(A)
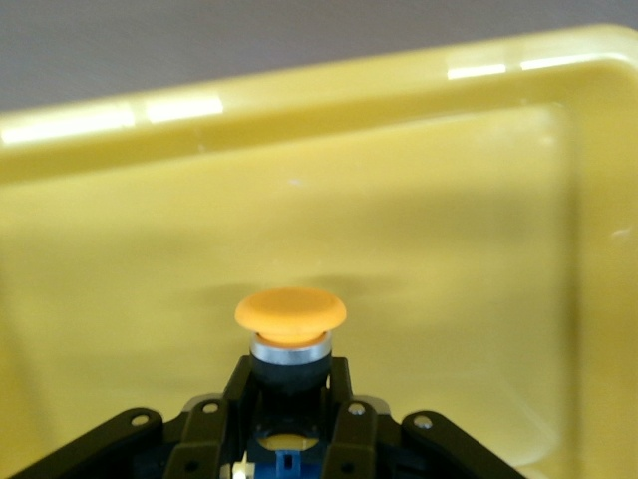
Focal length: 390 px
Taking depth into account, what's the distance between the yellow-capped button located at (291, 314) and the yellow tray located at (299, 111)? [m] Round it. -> 0.08 m
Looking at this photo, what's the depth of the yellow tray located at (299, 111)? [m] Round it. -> 0.15 m
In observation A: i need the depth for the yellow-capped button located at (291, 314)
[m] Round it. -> 0.13 m
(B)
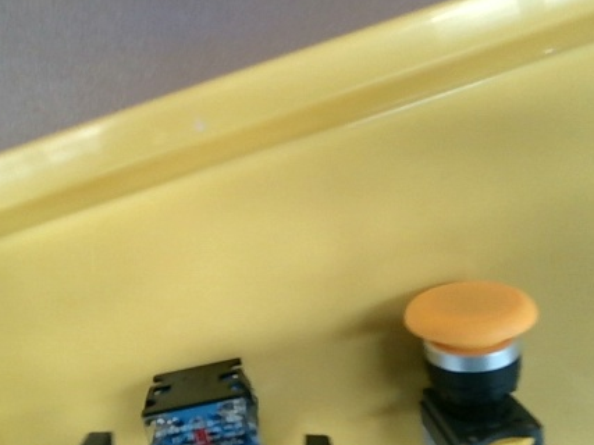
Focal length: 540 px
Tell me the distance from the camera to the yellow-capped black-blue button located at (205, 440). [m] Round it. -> 0.16 m
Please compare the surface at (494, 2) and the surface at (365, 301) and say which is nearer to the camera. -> the surface at (494, 2)
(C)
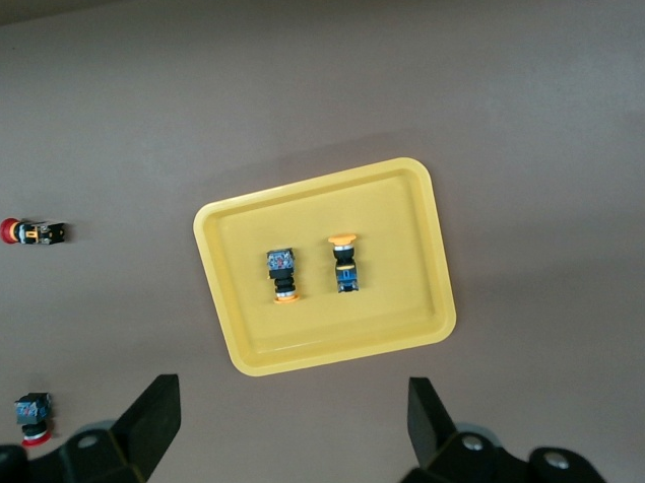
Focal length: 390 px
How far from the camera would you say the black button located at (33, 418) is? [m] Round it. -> 0.62 m
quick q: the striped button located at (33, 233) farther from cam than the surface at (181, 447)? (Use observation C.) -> no
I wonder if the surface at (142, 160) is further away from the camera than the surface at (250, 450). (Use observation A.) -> yes
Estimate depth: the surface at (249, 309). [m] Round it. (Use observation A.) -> 0.13 m
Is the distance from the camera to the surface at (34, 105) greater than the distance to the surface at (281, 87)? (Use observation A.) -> yes
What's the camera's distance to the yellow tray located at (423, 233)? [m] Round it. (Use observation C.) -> 0.55 m
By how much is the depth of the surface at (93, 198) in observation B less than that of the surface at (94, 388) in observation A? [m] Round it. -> 0.03 m
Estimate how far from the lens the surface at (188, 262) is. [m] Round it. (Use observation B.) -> 0.18 m
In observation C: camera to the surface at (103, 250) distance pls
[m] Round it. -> 0.60 m
